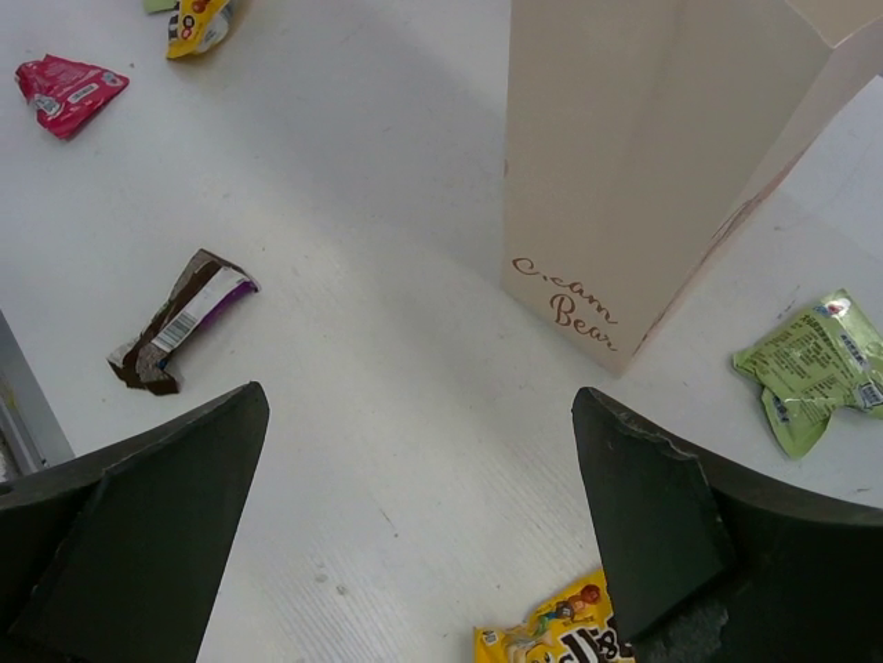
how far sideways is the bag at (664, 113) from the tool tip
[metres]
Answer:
Right 0.088 metres.
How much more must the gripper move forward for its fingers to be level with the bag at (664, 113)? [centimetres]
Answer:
11.0 centimetres.
